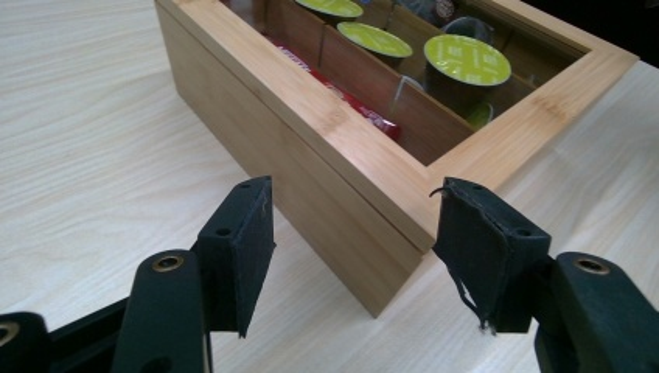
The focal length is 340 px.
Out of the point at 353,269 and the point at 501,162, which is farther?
the point at 353,269

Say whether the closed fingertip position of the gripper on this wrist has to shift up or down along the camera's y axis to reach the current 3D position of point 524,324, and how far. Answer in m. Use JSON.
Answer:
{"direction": "down", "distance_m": 0.023}

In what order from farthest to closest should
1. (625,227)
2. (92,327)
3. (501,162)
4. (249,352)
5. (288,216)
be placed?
(625,227), (288,216), (249,352), (501,162), (92,327)

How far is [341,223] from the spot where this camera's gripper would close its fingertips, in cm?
4.8

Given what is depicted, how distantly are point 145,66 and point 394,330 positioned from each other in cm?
28.6

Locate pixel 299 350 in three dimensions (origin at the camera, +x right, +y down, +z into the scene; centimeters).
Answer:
(-1.5, 8.1, 16.7)

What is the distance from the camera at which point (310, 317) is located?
0.582 feet

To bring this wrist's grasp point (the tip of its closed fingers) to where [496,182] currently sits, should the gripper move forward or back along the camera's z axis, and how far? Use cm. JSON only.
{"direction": "forward", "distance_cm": 2.1}

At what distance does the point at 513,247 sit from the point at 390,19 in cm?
24.0

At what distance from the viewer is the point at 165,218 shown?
0.664 ft

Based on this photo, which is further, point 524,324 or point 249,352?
point 249,352

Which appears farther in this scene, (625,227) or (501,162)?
(625,227)

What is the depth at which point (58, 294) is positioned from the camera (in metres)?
0.17

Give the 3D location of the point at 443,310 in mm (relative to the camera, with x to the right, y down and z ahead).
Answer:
(64, 70, 189)

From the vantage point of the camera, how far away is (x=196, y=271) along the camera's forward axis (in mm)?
65

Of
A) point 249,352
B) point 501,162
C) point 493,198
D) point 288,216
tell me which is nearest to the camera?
point 493,198

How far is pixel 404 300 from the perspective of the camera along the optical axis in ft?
0.62

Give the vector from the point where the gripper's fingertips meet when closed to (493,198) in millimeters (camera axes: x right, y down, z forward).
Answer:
(32, -4, -27)

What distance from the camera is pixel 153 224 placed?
19.9cm

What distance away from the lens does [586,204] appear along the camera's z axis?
253mm

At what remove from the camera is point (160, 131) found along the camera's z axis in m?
0.24

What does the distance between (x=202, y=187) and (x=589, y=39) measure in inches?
11.18

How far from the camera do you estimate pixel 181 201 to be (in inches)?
8.31

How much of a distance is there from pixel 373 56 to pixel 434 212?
0.12 meters

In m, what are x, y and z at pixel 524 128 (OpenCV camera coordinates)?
(0.092, -0.028, 0.158)

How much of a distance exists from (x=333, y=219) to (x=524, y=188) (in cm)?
17.3

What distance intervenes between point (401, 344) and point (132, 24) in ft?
1.20
